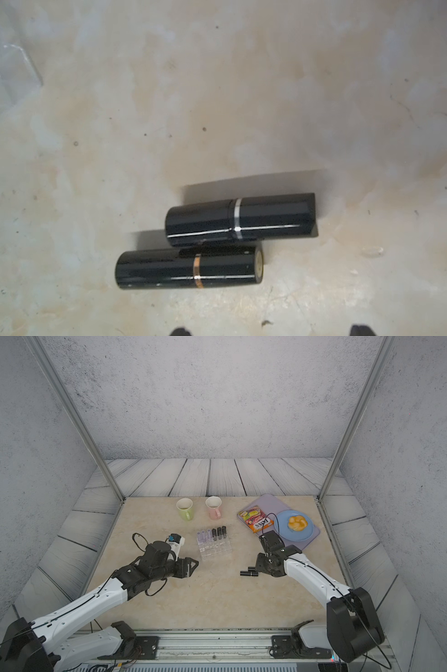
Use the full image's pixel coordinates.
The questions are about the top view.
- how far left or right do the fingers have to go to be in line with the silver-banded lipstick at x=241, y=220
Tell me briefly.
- Roughly 1.4 cm left for the silver-banded lipstick at x=241, y=220.
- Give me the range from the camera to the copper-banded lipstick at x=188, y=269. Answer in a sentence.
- The depth is 15.3 cm.
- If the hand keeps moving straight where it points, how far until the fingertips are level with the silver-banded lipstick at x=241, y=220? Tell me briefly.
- 5.4 cm more.
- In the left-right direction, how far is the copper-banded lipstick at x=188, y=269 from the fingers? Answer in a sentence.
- It comes to 4.1 cm left.
